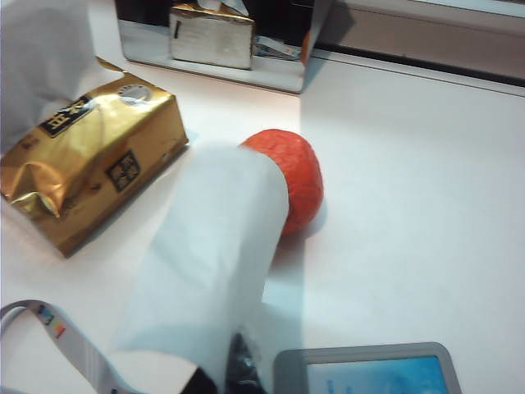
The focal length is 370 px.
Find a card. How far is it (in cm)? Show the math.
Position in the image: (369, 373)
Edge pixels: (273, 368), (454, 368)
Size in pixels = 454 − 273 = 181 px
Physical size ≈ 10.9 cm
Distance from the camera = focal length × physical size ÷ size in pixels = 370 × 10.9 ÷ 181 = 22.3 cm
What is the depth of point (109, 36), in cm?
43.1
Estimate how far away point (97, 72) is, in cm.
28.7
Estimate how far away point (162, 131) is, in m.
0.29
